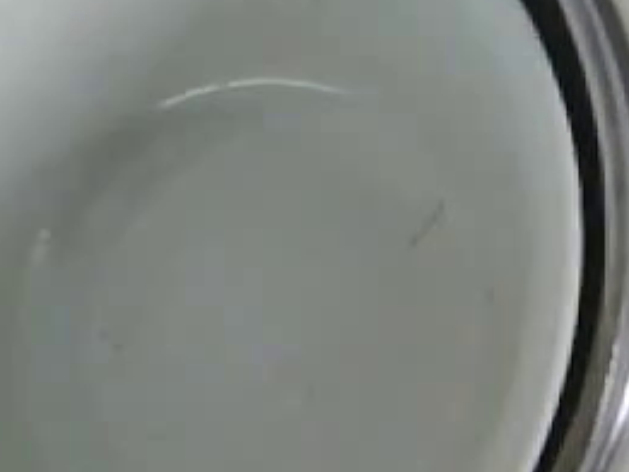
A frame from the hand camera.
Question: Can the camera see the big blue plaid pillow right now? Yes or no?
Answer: no

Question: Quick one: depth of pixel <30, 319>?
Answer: roughly 8.7 inches

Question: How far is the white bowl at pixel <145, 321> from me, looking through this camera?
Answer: roughly 8.6 inches

